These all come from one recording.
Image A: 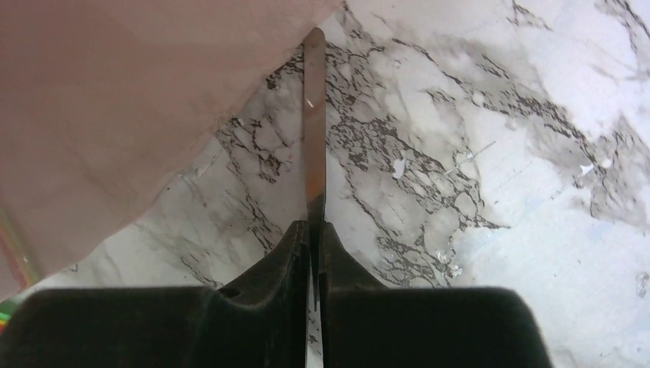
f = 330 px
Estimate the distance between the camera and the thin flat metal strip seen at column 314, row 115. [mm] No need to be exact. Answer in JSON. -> {"estimate_mm": 149}
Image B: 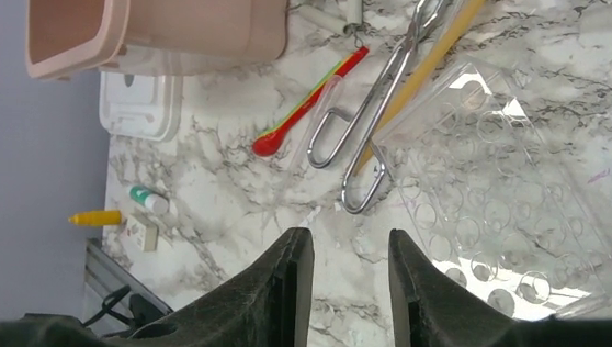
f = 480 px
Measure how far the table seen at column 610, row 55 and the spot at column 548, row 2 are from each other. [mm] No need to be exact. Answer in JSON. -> {"estimate_mm": 44}
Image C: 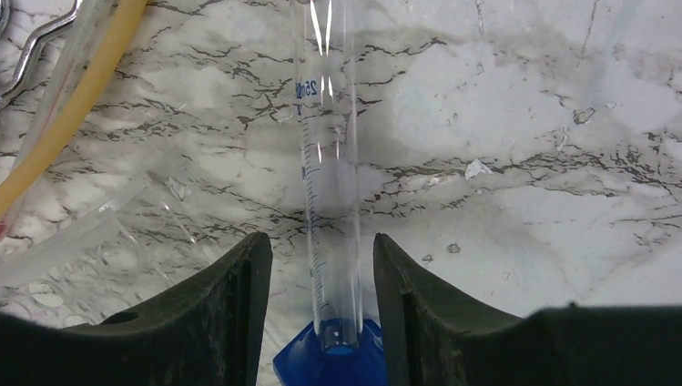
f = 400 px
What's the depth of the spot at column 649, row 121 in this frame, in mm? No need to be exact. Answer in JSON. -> {"estimate_mm": 149}
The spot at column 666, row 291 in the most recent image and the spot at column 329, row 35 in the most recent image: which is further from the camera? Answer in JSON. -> {"estimate": "spot at column 666, row 291 in the most recent image"}
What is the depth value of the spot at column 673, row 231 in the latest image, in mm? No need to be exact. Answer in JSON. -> {"estimate_mm": 168}
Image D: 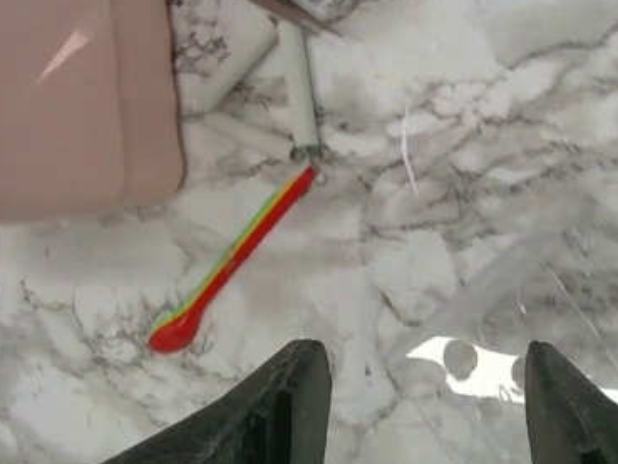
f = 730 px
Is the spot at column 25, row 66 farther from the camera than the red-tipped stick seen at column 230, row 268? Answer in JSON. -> {"estimate": false}
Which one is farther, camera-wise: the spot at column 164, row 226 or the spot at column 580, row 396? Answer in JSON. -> {"estimate": "spot at column 164, row 226"}
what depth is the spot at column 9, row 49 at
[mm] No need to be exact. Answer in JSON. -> {"estimate_mm": 306}
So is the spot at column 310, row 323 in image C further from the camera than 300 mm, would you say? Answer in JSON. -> {"estimate": false}
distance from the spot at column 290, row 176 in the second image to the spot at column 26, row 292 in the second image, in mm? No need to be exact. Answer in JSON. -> {"estimate_mm": 549}
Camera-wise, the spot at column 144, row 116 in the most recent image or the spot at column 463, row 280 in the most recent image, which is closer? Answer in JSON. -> {"estimate": "spot at column 463, row 280 in the most recent image"}
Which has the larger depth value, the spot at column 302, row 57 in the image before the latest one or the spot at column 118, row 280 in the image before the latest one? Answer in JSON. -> {"estimate": "spot at column 118, row 280 in the image before the latest one"}
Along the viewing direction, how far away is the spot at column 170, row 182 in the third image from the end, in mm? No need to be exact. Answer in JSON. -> {"estimate_mm": 565}
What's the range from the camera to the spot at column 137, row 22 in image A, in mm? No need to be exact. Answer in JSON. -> {"estimate_mm": 141}
